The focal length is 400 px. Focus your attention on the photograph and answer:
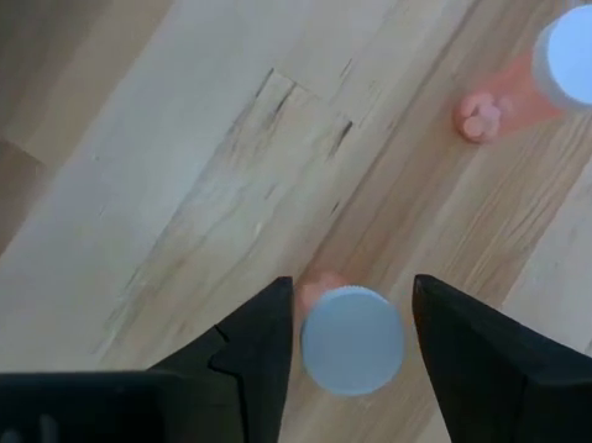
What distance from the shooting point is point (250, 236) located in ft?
0.52

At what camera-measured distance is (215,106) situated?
157mm

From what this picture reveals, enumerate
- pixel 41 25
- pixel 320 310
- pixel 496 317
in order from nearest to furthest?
pixel 496 317, pixel 320 310, pixel 41 25

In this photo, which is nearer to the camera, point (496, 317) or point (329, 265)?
point (496, 317)

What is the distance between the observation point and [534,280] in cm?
16.3

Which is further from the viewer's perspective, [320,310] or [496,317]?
[320,310]

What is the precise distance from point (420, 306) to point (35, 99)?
155mm

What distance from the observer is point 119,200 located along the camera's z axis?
15.5 cm

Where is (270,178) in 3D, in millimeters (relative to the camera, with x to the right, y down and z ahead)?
(-10, -17, 158)

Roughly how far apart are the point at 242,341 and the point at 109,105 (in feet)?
0.41

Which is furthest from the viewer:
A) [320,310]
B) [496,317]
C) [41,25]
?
[41,25]

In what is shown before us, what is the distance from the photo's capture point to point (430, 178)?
0.16 meters

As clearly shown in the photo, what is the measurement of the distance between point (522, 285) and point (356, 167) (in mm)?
86

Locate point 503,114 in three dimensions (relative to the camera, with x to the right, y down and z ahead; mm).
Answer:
(80, -42, 150)

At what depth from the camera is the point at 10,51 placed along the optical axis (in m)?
0.15

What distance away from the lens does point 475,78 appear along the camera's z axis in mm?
162

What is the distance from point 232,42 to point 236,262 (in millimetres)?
86

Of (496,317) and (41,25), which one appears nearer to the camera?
(496,317)

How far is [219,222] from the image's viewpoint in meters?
0.16

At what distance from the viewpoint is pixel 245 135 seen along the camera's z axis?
0.16m

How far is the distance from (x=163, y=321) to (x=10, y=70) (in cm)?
11.0

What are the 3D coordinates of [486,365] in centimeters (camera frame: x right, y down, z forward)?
(3.3, 2.5, 6.7)

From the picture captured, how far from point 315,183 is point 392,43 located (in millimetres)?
65
